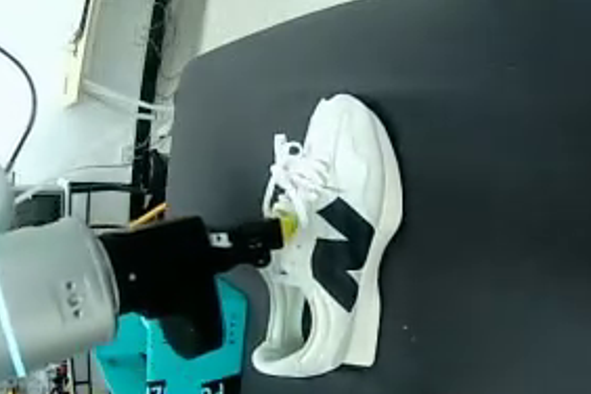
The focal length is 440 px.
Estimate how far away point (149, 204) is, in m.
3.192
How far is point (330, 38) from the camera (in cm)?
49.6
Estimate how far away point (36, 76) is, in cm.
276.8
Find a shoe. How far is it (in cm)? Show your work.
Pixel: (332, 179)
Opposite edges: (320, 373), (342, 95)
Span in the image = √((342 − 320)² + (373 − 95)²) = 279 px
True span ≈ 27.8 cm
Depth = focal length × true span ÷ span in the image = 440 × 27.8 ÷ 279 = 43.8 cm
